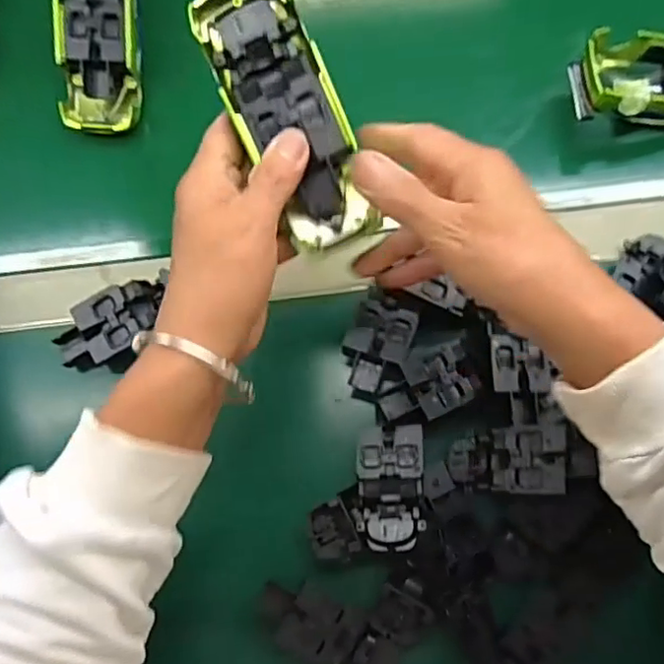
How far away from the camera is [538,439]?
360mm

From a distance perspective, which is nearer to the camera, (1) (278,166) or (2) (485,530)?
(1) (278,166)

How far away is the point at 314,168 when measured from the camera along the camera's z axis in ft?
1.106

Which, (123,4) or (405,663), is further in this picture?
(123,4)

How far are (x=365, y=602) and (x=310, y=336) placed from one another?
0.224 metres

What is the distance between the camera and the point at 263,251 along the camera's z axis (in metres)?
0.301

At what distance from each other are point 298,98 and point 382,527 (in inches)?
9.65

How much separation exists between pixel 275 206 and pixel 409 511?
0.201 metres

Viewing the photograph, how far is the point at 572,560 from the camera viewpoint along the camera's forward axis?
1.136ft

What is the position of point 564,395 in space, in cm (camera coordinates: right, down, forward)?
(11.6, 3.2, 28.2)

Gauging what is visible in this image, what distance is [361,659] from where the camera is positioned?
353mm

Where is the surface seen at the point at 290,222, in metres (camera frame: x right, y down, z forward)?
(-0.021, -0.057, 0.349)

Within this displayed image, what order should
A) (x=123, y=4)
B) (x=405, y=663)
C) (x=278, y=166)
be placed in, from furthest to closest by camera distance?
(x=123, y=4)
(x=405, y=663)
(x=278, y=166)

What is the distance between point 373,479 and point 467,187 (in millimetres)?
185

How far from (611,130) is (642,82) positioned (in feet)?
0.142

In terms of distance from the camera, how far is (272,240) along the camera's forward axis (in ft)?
1.002

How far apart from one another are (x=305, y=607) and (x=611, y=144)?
41.8 centimetres

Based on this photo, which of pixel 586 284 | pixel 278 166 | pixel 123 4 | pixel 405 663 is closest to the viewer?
pixel 586 284

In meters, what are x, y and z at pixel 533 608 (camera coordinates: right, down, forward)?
(0.132, 0.179, 0.347)

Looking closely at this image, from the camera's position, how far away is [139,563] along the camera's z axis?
29.3cm

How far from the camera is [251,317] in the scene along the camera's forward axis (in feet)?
0.984

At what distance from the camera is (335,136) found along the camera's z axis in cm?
33.4

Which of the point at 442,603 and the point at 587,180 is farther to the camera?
the point at 587,180
